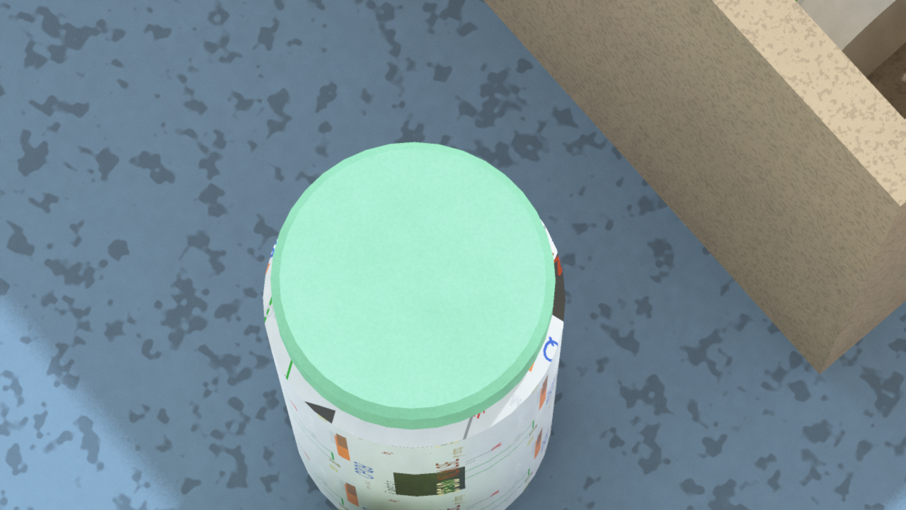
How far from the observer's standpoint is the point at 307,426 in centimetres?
77.4

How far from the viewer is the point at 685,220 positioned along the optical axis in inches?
34.69

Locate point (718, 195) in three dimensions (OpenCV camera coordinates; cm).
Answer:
(6.4, -1.4, 83.4)

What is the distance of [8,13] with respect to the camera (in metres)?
0.899

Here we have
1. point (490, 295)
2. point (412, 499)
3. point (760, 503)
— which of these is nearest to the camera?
point (490, 295)

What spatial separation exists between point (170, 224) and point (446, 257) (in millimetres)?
172

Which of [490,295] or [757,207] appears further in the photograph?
[757,207]

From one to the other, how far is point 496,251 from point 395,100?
0.559 ft

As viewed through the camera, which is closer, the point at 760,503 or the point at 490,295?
the point at 490,295

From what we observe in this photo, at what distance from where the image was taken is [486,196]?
73.2 cm

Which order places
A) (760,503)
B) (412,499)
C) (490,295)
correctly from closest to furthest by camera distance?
(490,295) < (412,499) < (760,503)

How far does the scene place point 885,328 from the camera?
878 millimetres

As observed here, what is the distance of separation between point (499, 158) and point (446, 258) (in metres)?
0.163

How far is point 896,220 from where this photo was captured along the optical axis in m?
0.725

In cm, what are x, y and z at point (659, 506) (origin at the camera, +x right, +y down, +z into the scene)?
(5.2, 6.3, 86.8)

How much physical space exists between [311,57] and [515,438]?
15.9 cm

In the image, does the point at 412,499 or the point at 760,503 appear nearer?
the point at 412,499

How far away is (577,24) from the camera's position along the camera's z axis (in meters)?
0.833

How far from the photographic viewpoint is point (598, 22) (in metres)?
0.814

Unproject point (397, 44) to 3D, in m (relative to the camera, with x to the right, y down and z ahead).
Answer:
(-0.014, -0.055, 0.897)

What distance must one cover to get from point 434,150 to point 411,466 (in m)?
0.074

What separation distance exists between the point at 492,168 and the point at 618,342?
5.98 inches

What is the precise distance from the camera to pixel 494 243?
2.393 ft
